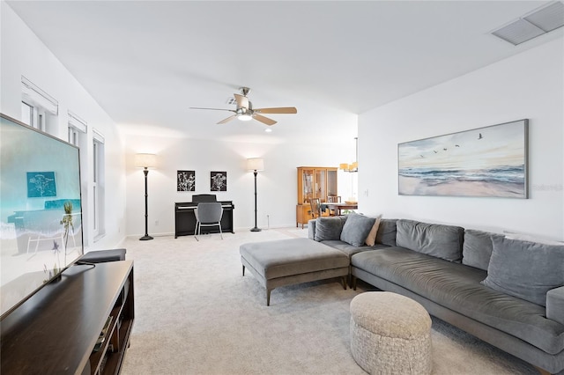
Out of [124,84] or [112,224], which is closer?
[124,84]

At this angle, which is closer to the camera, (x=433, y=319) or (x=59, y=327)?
(x=59, y=327)

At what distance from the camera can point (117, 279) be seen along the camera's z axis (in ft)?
5.43

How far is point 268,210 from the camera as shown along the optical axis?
7.34m

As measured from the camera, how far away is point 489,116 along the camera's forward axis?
2.66 meters

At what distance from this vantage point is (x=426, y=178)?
10.7ft

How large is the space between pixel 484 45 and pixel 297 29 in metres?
1.65

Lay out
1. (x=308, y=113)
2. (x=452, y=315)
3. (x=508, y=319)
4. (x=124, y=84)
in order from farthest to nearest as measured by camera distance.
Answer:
(x=308, y=113), (x=124, y=84), (x=452, y=315), (x=508, y=319)

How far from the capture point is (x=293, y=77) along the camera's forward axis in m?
2.93

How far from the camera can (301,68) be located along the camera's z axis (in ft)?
8.82

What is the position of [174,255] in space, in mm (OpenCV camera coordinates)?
(-1829, 1157, 4504)

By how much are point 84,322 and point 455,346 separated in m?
2.34

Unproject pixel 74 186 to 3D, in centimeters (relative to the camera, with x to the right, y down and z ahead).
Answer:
(-138, -1, 177)

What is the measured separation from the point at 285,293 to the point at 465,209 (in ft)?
7.10

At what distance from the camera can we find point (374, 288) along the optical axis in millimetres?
3039

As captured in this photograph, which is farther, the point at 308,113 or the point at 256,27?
the point at 308,113

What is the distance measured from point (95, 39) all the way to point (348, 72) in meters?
2.30

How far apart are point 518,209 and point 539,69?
123 cm

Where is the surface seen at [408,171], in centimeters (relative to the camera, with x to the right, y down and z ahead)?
(168, -22, 353)

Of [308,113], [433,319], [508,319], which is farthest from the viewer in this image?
[308,113]

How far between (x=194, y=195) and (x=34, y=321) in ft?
17.8

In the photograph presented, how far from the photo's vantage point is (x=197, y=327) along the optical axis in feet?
7.24

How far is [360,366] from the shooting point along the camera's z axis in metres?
1.74
